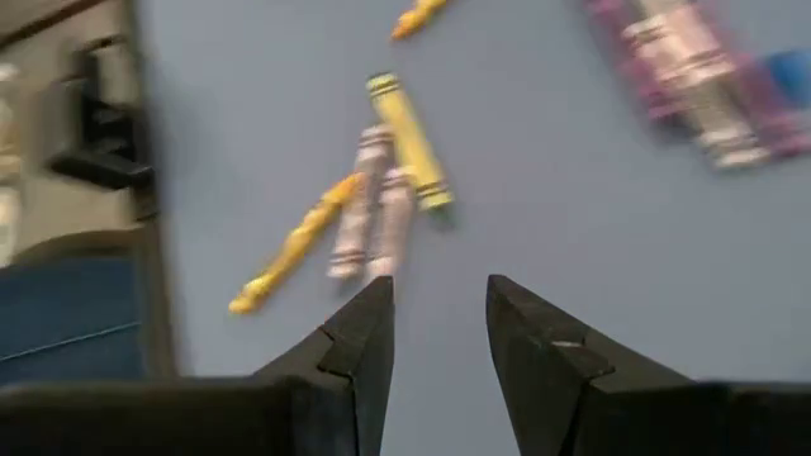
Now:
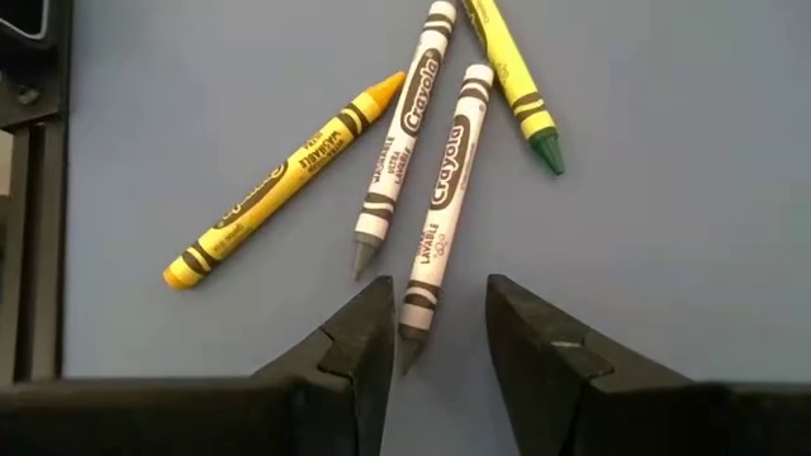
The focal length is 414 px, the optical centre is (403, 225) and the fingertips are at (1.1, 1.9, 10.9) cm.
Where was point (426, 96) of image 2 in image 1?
[373, 188]
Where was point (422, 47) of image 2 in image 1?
[366, 157]
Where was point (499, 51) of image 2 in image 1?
[412, 157]
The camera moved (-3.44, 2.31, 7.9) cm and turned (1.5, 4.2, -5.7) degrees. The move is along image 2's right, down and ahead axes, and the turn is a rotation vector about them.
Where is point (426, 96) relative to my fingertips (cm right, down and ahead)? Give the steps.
In image 1: (373, 188)
Lens distortion: small
Corrected for the turn = (373, 188) rotated by (-1.5, -4.2, 5.7) degrees = (346, 194)
Shift in y = 194 − 96 = 98 px
Pixels from centre = 194 − 225 = -31 px
Depth = (focal length × move down − pixels from centre × move ahead) / shift = (414 × 2.31 − (-31) × 7.9) / 98 = (956.34 − (-244.9)) / 98 = 1201.24 / 98 = 12.3 cm
Right of the camera = (x − centre x) × depth / focal length = (426 − 403) × 12.3 / 414 = 0.7 cm
Down from the camera = (y − centre y) × depth / focal length = (96 − 225) × 12.3 / 414 = -3.8 cm
From the fingertips = (right, down, depth) − fingertips = (0.7, -3.8, 12.3) − (1.1, 1.9, 10.9) = (-0.4, -5.7, 1.4) cm
Between the fingers? no
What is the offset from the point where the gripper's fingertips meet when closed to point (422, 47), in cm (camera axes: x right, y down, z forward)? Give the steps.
In image 1: (366, 157)
Lens distortion: small
Corrected for the turn = (366, 157) rotated by (-1.5, -4.2, 5.7) degrees = (342, 163)
Shift in y = 163 − 47 = 116 px
Pixels from centre = 163 − 225 = -62 px
Depth = (focal length × move down − pixels from centre × move ahead) / shift = (414 × 2.31 − (-62) × 7.9) / 116 = (956.34 − (-489.8)) / 116 = 1446.14 / 116 = 12.5 cm
Right of the camera = (x − centre x) × depth / focal length = (422 − 403) × 12.5 / 414 = 0.6 cm
Down from the camera = (y − centre y) × depth / focal length = (47 − 225) × 12.5 / 414 = -5.4 cm
From the fingertips = (right, down, depth) − fingertips = (0.6, -5.4, 12.5) − (1.1, 1.9, 10.9) = (-0.5, -7.3, 1.6) cm
Between the fingers? no
